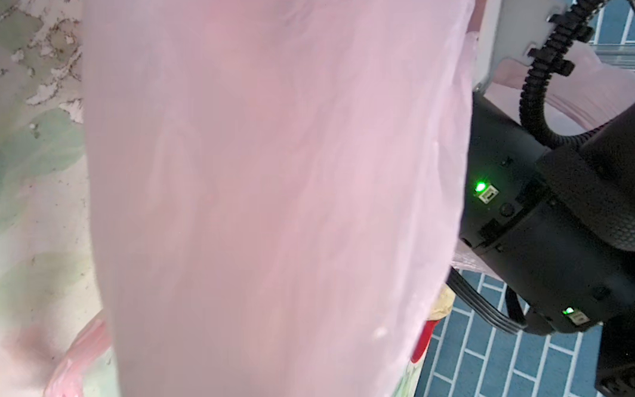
Operator: How far off is the surface at 591,197 from the surface at 37,350 in millimeters?
Robot: 213 millimetres
Operator: At what distance from the camera does the surface at 583,229 appear in millimeters?
Robot: 155 millimetres
Operator: Would the surface at 57,262 be more than 240 millimetres from the camera in this shot? Write 1 for yes and 0 for no.
Robot: 0
Operator: how far between the surface at 587,265 and the surface at 57,262
Measure in millimeters.
Robot: 201 millimetres
Operator: How far into the scene is the surface at 2,393, counting from the camera in millimeters?
Robot: 146 millimetres
Operator: Could you estimate how far the surface at 591,197 is from the camera in millimeters?
Robot: 143 millimetres
Operator: What's the range from the camera to the surface at 37,350 in millimeters?
Robot: 155 millimetres
